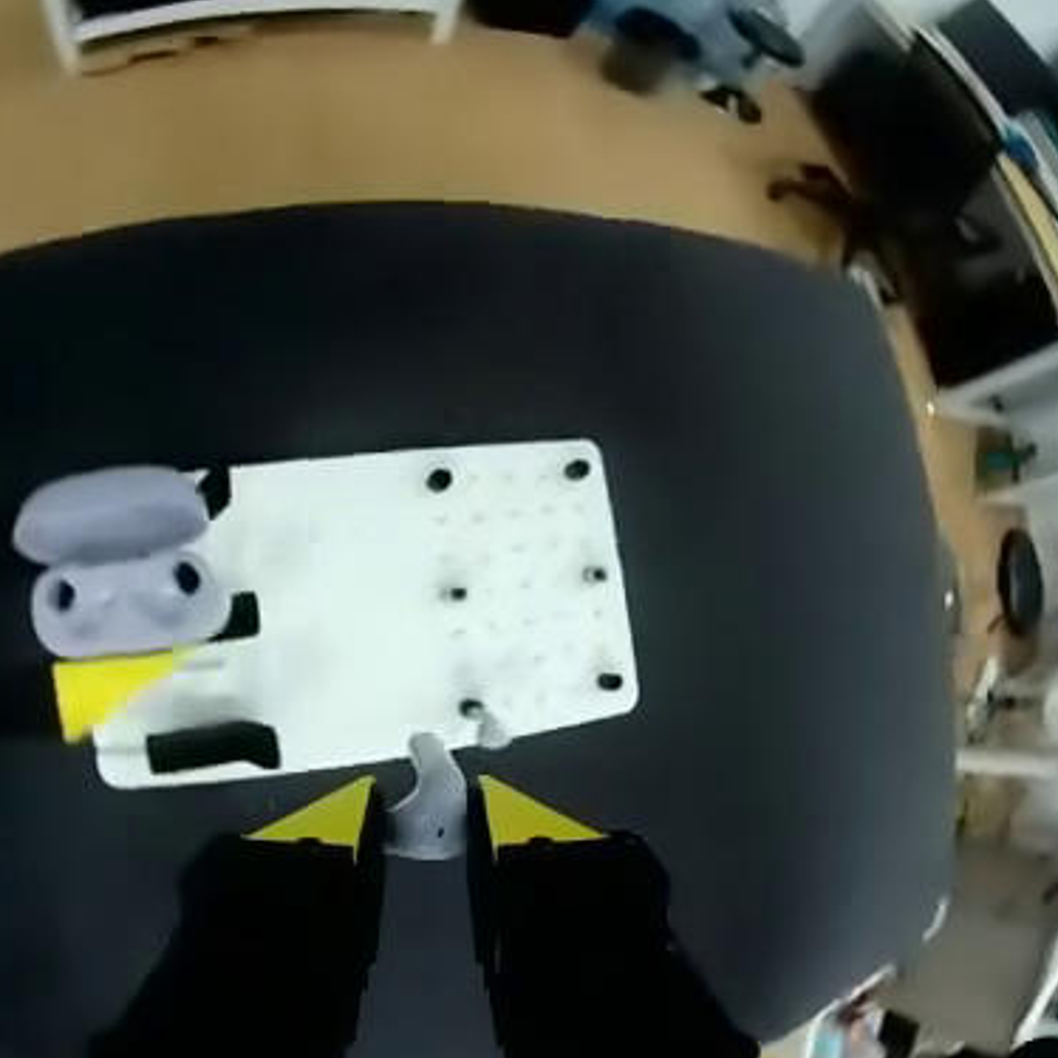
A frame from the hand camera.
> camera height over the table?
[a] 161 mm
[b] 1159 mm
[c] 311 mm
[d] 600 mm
c
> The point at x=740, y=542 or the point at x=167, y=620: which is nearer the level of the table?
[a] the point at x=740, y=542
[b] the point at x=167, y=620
a
